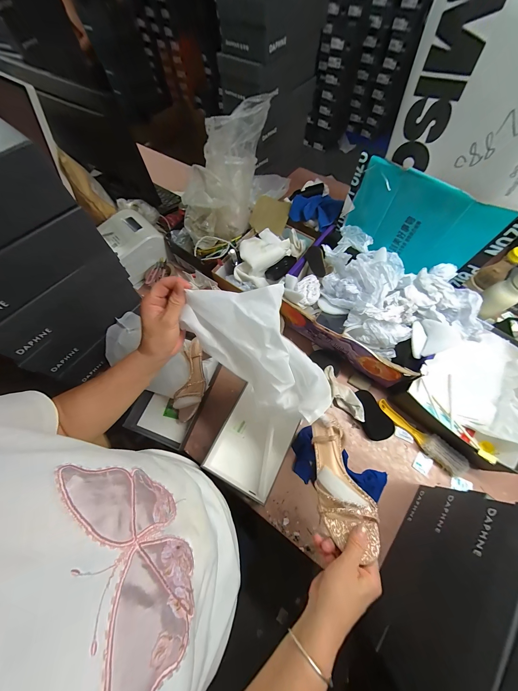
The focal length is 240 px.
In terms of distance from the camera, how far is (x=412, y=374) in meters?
0.53

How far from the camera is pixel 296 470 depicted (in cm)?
57.8

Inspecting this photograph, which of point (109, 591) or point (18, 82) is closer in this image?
point (109, 591)

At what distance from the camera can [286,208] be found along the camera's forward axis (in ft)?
2.63

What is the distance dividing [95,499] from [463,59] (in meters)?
0.76

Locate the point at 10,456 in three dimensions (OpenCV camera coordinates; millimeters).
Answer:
(-213, 95, 202)

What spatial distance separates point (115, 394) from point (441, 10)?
75.0 cm

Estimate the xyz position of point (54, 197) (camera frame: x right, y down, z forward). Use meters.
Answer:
(-0.310, -0.224, 0.358)

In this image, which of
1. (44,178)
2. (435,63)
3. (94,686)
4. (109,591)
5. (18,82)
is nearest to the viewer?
(94,686)

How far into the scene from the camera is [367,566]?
1.038 feet

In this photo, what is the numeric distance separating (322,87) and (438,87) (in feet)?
7.68

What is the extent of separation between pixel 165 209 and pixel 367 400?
0.95 m

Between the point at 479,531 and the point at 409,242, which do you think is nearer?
the point at 479,531

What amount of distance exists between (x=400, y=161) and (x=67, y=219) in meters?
0.66

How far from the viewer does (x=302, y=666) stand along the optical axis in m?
0.26

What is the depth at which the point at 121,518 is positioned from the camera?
0.23m

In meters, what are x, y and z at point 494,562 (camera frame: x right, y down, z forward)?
(0.318, 0.292, 0.318)

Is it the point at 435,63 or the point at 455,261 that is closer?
the point at 435,63

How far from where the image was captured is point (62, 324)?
20.81 inches

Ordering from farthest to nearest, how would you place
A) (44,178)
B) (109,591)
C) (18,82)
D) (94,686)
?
(18,82) → (44,178) → (109,591) → (94,686)

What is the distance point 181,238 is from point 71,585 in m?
0.79

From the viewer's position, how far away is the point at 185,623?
0.669 feet

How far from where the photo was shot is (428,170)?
48.3cm
